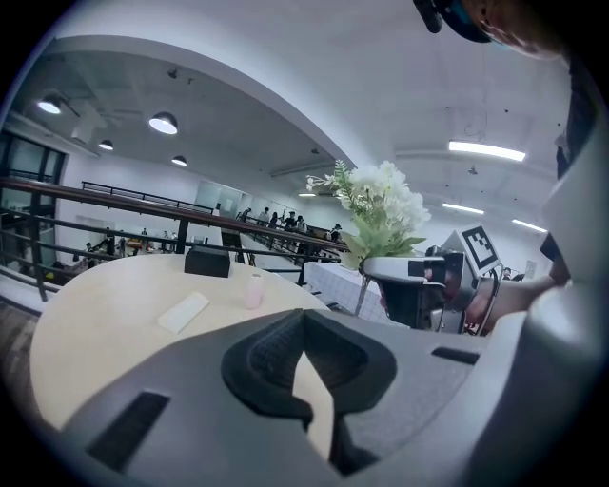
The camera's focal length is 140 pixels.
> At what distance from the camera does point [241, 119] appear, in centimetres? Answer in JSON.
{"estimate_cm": 256.5}
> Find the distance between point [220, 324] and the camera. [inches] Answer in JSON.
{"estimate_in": 13.2}
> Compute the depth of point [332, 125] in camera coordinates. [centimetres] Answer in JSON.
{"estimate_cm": 141.1}
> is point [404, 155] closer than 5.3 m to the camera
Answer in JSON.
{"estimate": true}
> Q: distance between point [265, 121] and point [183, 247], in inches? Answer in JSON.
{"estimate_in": 129.8}
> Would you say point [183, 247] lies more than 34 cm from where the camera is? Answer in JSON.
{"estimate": true}
